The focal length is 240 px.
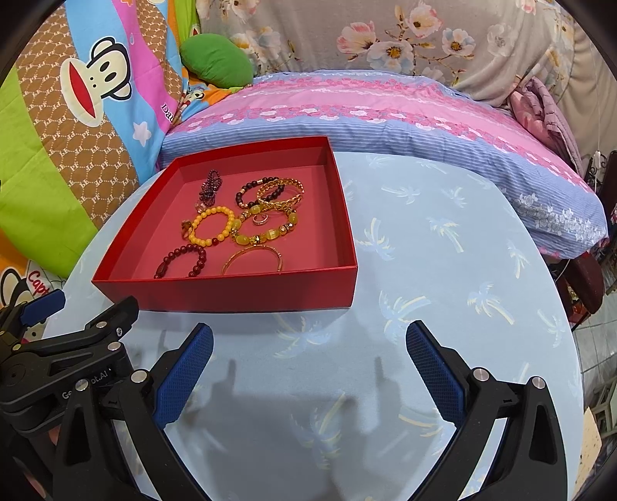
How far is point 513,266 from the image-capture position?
7.62 inches

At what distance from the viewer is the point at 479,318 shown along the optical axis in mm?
164

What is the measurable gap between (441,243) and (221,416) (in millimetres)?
251

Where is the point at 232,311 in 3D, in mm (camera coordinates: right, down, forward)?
(-63, 42, 184)

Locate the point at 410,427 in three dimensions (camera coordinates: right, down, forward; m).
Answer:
(0.067, 0.112, 0.120)

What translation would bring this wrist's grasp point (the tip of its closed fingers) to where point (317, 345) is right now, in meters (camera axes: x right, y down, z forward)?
(0.005, 0.026, 0.037)

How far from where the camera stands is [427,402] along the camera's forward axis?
0.129 metres

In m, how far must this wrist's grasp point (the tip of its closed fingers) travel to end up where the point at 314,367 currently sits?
0.047

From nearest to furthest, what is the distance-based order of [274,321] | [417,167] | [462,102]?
[274,321]
[417,167]
[462,102]

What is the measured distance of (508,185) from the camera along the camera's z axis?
13.23 inches

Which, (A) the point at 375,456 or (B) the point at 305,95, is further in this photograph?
(B) the point at 305,95

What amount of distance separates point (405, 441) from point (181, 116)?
0.756 meters

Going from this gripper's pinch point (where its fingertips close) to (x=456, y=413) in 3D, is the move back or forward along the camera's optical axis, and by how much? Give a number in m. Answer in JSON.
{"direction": "back", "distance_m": 0.077}

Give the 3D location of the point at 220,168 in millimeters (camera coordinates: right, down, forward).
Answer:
(-136, -138, 328)

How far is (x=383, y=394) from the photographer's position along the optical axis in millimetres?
138

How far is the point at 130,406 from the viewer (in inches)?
1.73

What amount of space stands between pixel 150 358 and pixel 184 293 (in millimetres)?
74

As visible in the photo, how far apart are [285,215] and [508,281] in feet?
0.841

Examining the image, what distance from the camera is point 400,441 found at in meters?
0.115

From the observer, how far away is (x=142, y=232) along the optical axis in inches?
9.49

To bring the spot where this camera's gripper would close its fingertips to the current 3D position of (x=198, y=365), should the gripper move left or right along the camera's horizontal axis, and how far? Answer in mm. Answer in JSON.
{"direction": "left", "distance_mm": 49}

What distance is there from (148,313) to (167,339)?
1.60 inches

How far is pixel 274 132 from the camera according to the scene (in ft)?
1.309

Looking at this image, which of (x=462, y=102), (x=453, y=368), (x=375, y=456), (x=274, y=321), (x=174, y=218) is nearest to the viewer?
(x=453, y=368)

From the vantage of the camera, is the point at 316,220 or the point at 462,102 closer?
the point at 316,220

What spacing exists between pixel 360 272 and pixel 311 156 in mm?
203

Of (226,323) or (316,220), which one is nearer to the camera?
(226,323)
